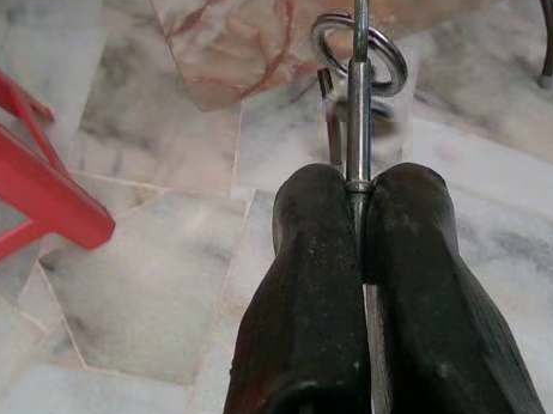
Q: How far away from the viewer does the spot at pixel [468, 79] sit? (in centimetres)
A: 94.2 cm
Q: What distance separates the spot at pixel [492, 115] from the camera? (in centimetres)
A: 90.3 cm
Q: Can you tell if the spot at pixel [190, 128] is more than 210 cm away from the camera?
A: no
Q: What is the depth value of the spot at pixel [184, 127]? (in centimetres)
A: 95.6 cm
